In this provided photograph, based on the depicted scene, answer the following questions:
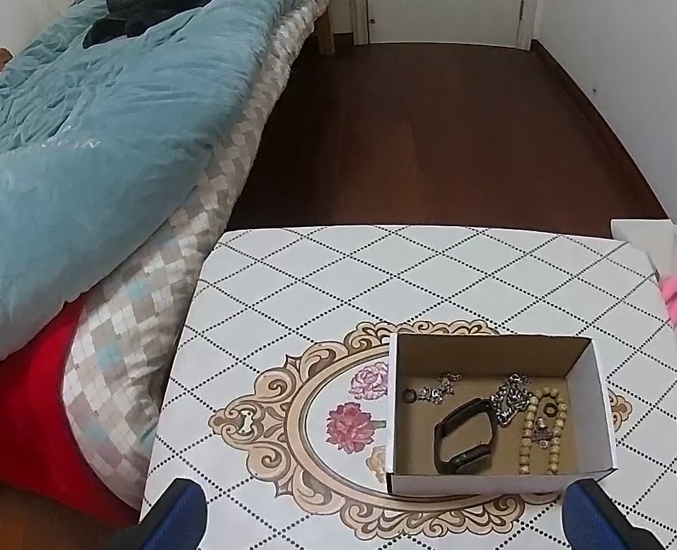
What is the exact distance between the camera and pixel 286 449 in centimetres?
36.1

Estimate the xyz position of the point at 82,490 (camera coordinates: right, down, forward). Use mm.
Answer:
(-330, 248, 425)

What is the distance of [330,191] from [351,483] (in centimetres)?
102.6

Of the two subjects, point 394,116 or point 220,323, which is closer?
point 220,323

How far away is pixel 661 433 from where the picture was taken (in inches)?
12.48

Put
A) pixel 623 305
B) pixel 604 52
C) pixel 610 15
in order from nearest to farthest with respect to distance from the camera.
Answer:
pixel 623 305 < pixel 610 15 < pixel 604 52

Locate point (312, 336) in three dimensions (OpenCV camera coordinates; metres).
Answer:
(-0.027, 0.062, 0.435)

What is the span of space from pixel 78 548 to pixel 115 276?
69.0cm

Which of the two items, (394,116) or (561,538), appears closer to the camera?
(561,538)

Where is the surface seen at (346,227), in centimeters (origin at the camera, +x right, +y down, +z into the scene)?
(0.9, -5.8, 52.9)

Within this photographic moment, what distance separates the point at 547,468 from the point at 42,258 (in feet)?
1.758

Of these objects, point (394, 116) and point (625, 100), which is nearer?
point (625, 100)

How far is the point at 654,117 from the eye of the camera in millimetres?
1002

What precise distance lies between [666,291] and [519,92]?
126.1 cm

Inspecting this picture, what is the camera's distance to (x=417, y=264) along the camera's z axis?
18.97 inches

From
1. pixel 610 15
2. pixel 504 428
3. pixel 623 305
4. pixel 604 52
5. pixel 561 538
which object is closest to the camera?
pixel 561 538

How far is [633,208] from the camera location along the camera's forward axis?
1.145m

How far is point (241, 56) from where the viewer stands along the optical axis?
71.2 centimetres

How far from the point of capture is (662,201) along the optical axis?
1.015m

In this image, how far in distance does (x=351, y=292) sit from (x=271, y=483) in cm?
21.5

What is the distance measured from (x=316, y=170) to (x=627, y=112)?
3.476 feet

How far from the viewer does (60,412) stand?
1.243ft

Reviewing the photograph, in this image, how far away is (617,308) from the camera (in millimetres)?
416
